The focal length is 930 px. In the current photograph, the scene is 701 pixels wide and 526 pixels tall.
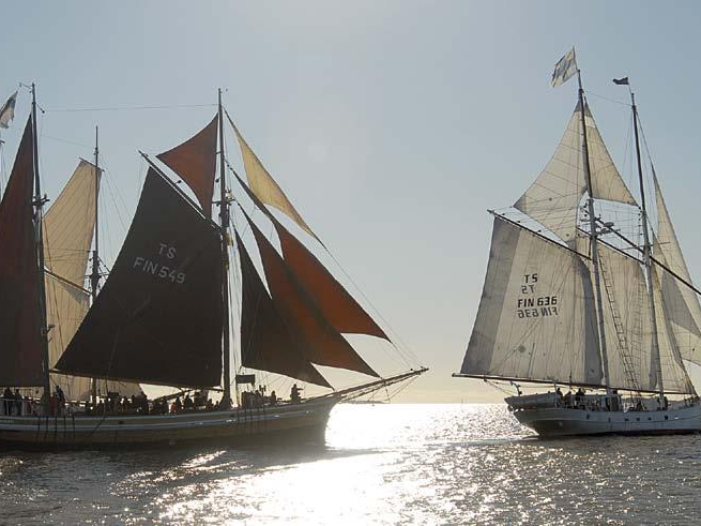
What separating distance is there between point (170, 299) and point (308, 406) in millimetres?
10271

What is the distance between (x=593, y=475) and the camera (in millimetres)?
41401

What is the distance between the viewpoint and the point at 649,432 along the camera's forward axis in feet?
215

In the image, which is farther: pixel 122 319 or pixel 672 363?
pixel 672 363

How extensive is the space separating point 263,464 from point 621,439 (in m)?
28.2

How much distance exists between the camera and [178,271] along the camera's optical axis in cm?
5399

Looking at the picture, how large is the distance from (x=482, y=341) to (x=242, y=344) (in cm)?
2117

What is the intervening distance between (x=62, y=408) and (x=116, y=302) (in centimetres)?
689

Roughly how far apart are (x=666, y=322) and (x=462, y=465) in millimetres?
27877

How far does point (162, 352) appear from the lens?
53146 millimetres

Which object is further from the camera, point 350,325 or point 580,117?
point 580,117

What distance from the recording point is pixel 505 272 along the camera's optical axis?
69.6 metres

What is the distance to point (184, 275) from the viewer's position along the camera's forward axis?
54.0 m

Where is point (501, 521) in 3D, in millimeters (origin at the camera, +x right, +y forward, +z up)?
(4750, 29496, -8133)

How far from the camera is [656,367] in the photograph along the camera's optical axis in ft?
221

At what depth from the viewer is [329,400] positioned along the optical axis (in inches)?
2187

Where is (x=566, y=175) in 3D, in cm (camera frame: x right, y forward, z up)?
(1660, 7215, 675)

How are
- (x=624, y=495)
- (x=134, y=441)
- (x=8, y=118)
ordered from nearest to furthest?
(x=624, y=495) < (x=134, y=441) < (x=8, y=118)

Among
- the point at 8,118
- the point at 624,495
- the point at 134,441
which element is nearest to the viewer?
the point at 624,495

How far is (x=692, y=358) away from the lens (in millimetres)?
67673

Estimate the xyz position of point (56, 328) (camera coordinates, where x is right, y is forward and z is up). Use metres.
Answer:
(-21.55, 67.14, -4.78)

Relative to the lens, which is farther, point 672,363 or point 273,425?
point 672,363

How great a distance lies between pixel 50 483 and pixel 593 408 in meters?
40.3
